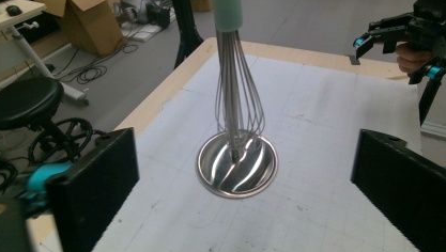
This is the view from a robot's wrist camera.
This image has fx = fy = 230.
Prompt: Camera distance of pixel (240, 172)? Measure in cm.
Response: Roughly 39.6 cm from the viewpoint.

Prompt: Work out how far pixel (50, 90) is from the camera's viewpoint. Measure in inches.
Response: Maybe 39.3 in.

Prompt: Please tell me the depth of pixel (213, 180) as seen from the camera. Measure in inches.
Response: Approximately 15.4 in.

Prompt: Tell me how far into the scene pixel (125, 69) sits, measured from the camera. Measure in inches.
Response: 73.1 in from the camera.

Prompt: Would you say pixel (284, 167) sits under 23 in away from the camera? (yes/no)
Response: yes

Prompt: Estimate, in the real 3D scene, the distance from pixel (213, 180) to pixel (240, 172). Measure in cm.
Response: approx 4.9 cm

